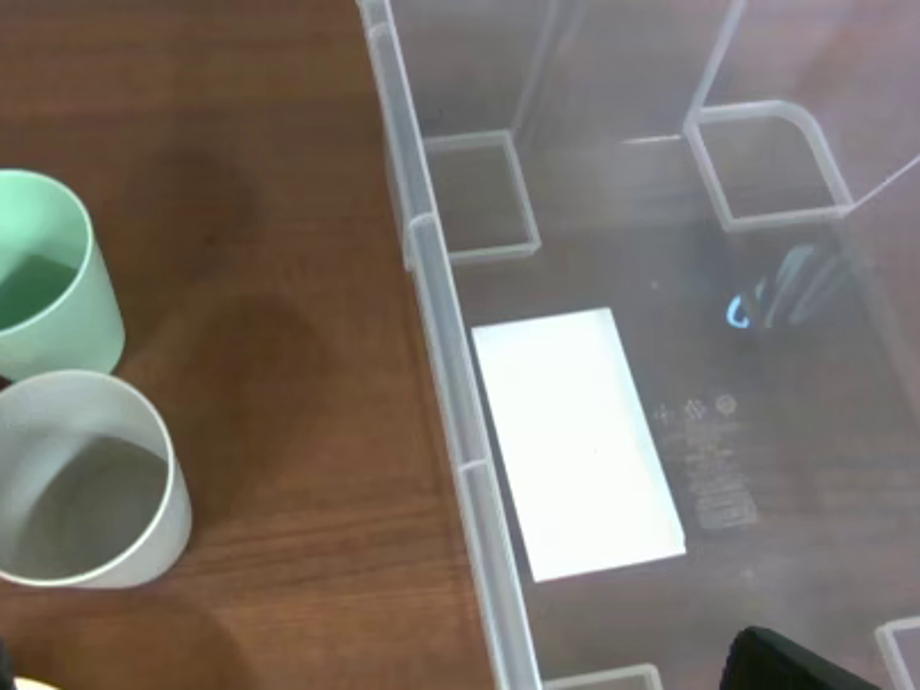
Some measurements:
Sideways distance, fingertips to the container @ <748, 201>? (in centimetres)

20.0 centimetres right

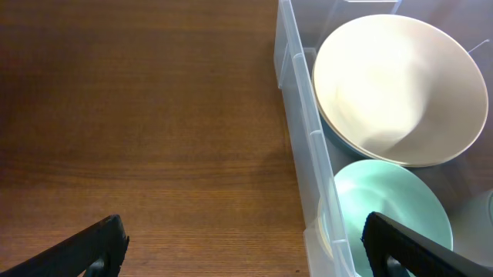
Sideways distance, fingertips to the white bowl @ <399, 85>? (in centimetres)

21.4 centimetres right

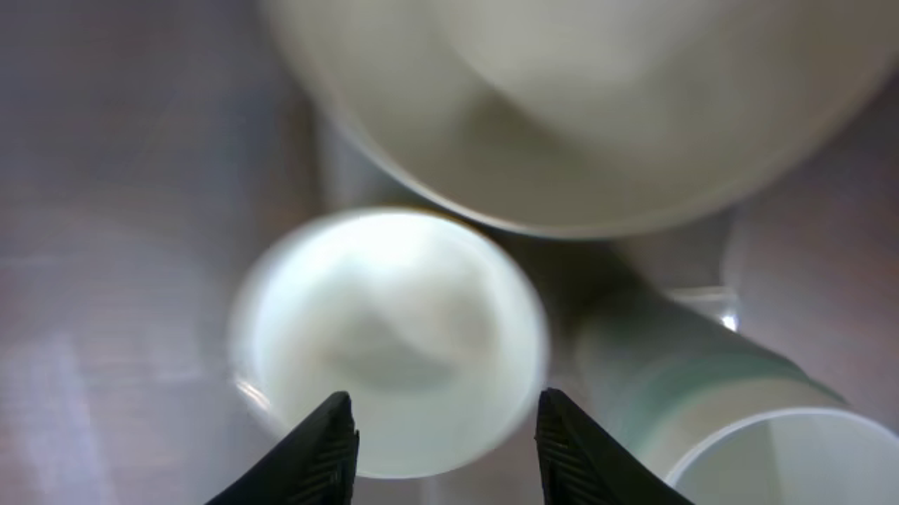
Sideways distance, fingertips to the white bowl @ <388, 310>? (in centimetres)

3.1 centimetres left

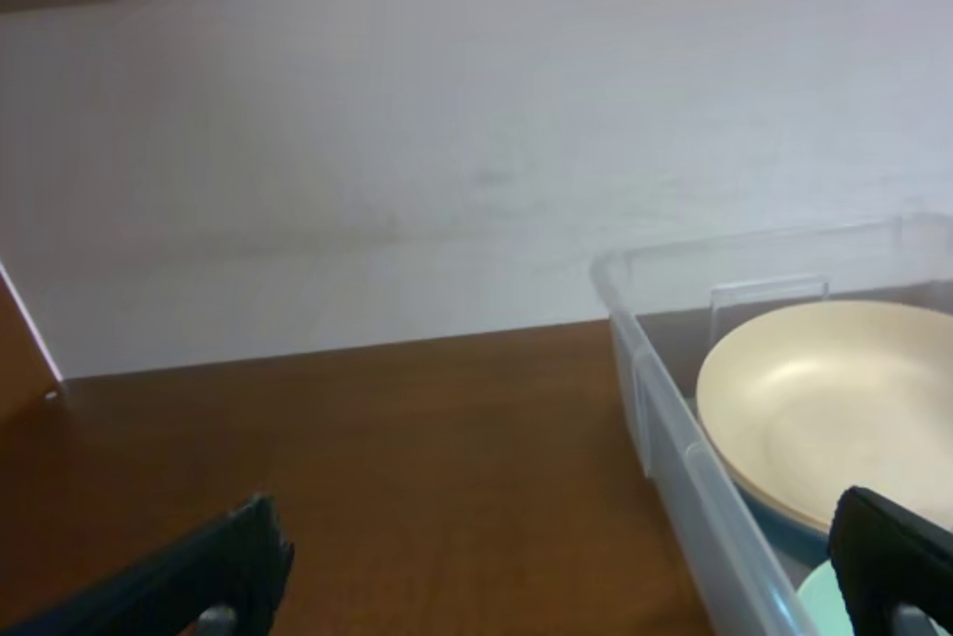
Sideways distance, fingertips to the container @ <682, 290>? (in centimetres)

9.0 centimetres right

